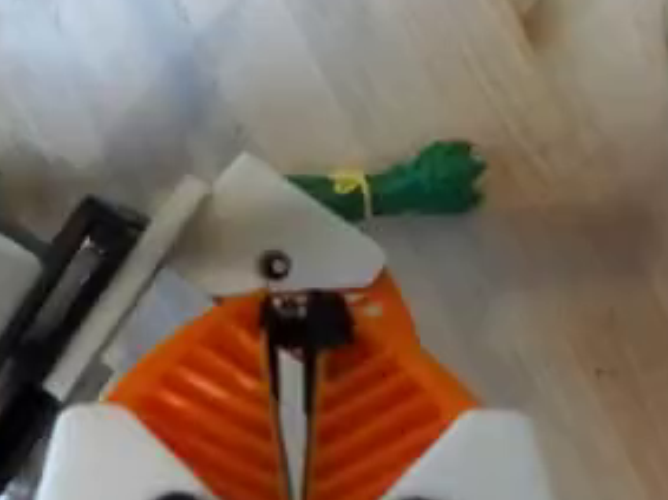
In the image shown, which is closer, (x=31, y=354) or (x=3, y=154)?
(x=31, y=354)

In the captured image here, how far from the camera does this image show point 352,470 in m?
0.151

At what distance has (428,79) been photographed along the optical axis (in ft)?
1.400

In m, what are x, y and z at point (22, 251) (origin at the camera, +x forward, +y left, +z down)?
(0.221, 0.081, 0.000)

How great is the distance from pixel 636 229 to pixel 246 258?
250 mm

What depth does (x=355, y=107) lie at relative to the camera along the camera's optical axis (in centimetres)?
42.7

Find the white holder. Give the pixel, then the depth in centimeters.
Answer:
(265,246), 24.0 centimeters

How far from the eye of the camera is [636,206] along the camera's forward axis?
0.424 m

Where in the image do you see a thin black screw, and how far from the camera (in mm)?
(305, 317), 177 mm

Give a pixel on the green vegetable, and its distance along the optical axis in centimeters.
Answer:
(423,182), 40.2 centimeters

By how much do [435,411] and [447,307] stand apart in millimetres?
266

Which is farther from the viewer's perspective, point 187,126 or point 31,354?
point 187,126

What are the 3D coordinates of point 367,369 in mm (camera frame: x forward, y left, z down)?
(169, -6, 24)

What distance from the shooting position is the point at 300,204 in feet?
0.798

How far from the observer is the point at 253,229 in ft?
0.789

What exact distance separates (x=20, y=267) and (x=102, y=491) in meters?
0.098

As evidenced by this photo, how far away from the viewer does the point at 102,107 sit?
43.0 centimetres

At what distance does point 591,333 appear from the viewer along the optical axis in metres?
0.424

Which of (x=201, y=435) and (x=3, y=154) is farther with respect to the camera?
(x=3, y=154)

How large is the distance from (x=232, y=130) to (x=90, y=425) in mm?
291
